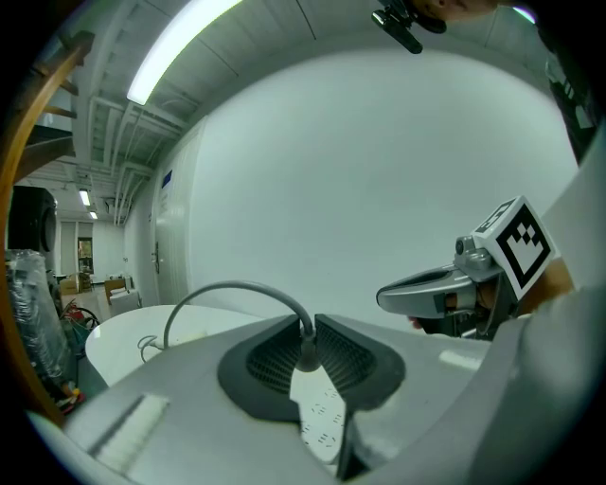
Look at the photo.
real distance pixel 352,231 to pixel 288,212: 23 centimeters.
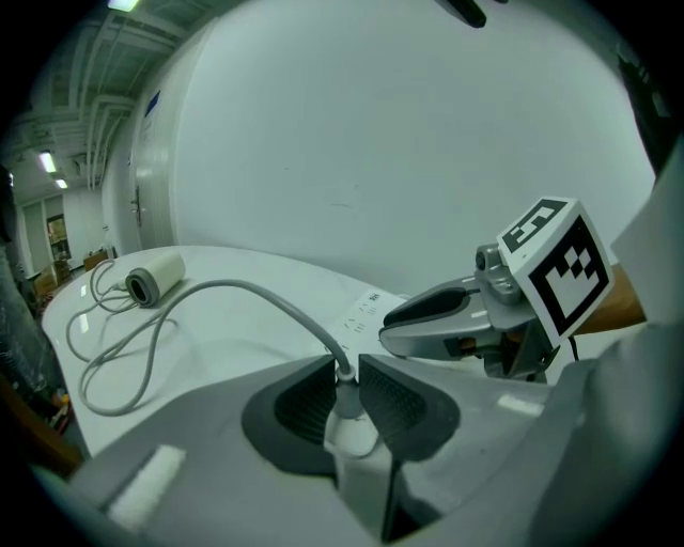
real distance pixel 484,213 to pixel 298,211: 47 centimeters.
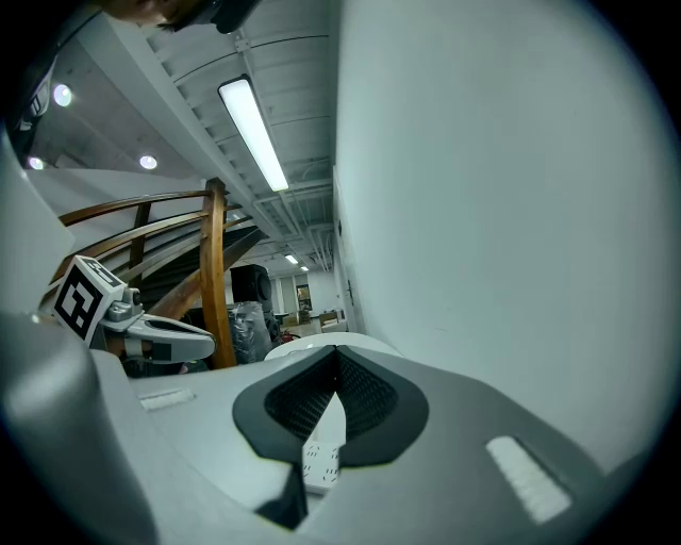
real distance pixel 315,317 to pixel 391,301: 390 centimeters.
